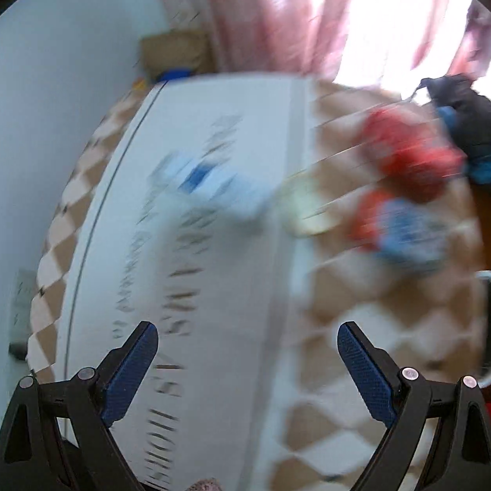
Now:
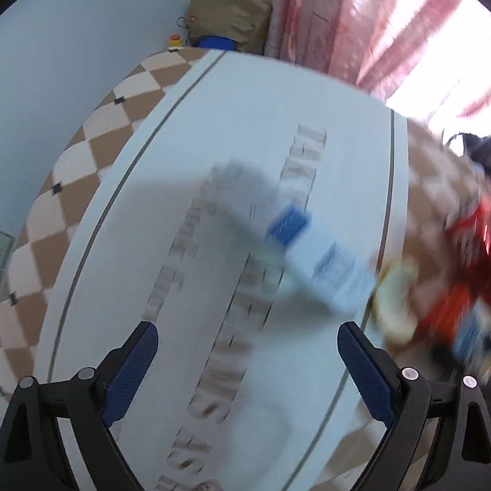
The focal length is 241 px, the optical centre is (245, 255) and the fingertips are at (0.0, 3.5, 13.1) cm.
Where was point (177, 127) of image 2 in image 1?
[135, 147]
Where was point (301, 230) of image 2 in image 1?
[208, 173]
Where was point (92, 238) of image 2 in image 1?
[90, 237]
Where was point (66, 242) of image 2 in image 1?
[74, 242]
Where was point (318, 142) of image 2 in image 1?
[236, 123]
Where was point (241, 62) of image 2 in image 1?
[175, 88]
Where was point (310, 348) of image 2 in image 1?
[240, 272]
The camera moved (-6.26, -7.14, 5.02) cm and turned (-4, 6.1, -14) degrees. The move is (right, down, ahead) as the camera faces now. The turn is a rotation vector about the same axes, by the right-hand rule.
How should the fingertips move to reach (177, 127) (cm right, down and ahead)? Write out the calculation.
Same point in image 1: (135, 147)
Lens distortion: too large to triangulate
Depth ≈ 17.5 cm
Right of the camera ≈ -5.7 cm
Down from the camera ≈ -10.7 cm
From the fingertips = (right, down, depth) - fingertips = (-5.7, -10.7, 17.5) - (0.0, 3.5, 13.1) = (-5.7, -14.2, 4.4) cm
If I closed now, would that point be between the fingertips? no
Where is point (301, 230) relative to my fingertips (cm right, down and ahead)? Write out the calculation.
Same point in image 1: (208, 173)
Lens distortion: small
Corrected for the turn = (208, 173) rotated by (4, -6.1, 14) degrees = (204, 142)
Parallax in x = 204 - 301 = -97 px
Pixels from centre = 204 - 245 = -41 px
Depth = (focal length * move right - pixels from centre * move ahead) / parallax = (241 * (-6.26) - (-41) * 5.02) / (-97) = (-1508.66 - (-205.82)) / (-97) = -1302.84 / (-97) = 13.4 cm
Right of the camera = (x - centre x) * depth / focal length = (301 - 245) * 13.4 / 241 = 3.1 cm
Down from the camera = (y - centre y) * depth / focal length = (230 - 255) * 13.4 / 241 = -1.4 cm
From the fingertips = (right, down, depth) - fingertips = (3.1, -1.4, 13.4) - (0.0, 3.5, 13.1) = (3.1, -4.9, 0.3) cm
If I closed now, would that point be between the fingertips? no
